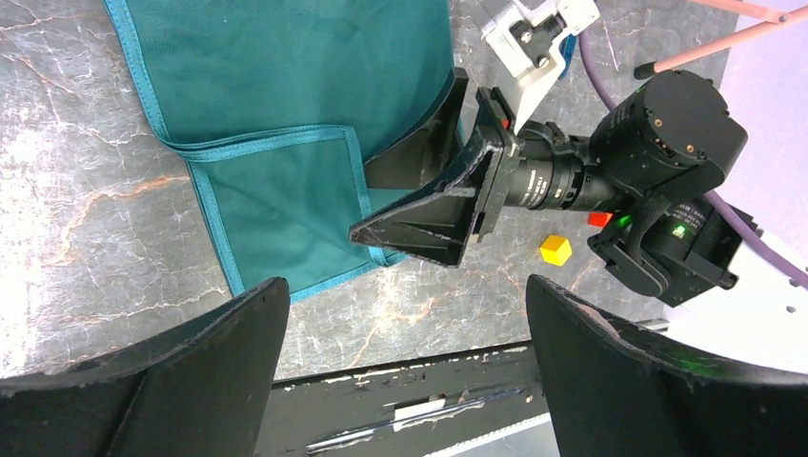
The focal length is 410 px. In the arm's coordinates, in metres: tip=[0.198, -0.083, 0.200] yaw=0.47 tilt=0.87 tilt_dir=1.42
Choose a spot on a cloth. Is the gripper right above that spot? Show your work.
Cloth: pixel (287, 85)
Going straight down, the gripper lands at: (257, 209)
Offset right in the image ≈ 0.028 m
Offset up in the image ≈ 0.090 m
Image right, in the arm's axes = (cos(yaw), sin(yaw)) = (cos(0.47), sin(0.47)) = (0.892, 0.453)
Image up, in the arm's axes = (-sin(yaw), cos(yaw)) = (-0.453, 0.892)
Move = offset right · image right + offset up · image up = 0.028 · (0.892, 0.453) + 0.090 · (-0.453, 0.892) = (-0.016, 0.093) m
Target = tip + move = (0.198, -0.083) + (-0.016, 0.093) = (0.182, 0.010) m
Length of the move = √((-0.016)² + 0.093²) = 0.094 m
Lined up (within 0.02 m)? 0.094 ≥ 0.02, so no
